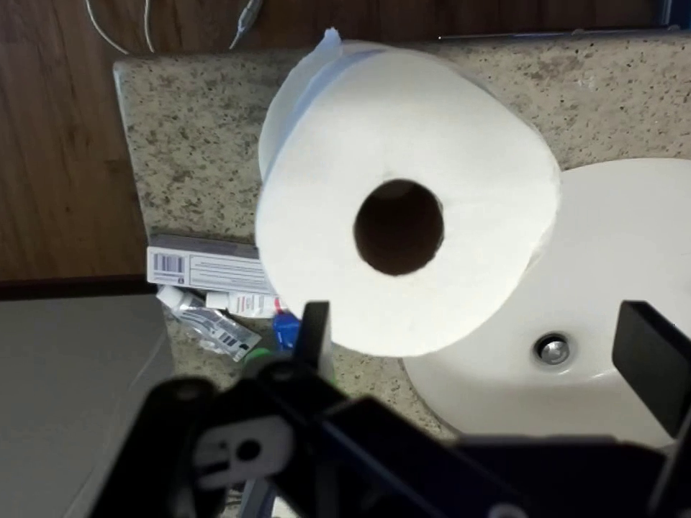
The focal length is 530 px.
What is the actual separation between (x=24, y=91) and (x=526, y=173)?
1.363m

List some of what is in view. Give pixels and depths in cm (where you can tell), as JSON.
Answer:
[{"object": "loose sheet", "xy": [296, 94]}, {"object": "speckled beige desk", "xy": [663, 94], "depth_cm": 41.7}]

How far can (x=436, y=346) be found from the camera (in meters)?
0.250

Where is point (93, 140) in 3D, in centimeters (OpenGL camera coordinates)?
(-59.6, 28.2, -129.0)

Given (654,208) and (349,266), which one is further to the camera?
(654,208)

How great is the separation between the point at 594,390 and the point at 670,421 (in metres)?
0.611

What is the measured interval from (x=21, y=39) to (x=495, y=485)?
145.3cm

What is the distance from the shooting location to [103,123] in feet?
4.182

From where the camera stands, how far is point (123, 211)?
1353mm

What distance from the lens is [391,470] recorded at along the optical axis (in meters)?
0.080

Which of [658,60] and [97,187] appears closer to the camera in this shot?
[658,60]

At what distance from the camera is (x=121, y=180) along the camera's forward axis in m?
1.323

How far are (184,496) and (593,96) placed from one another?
0.440 m

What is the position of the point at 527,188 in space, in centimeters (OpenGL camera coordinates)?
(7.6, 2.9, -21.5)

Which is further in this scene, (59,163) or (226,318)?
(59,163)

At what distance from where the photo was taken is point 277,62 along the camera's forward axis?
0.416 m

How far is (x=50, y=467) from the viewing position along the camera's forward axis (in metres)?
0.771

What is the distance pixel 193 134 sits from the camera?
1.438 feet
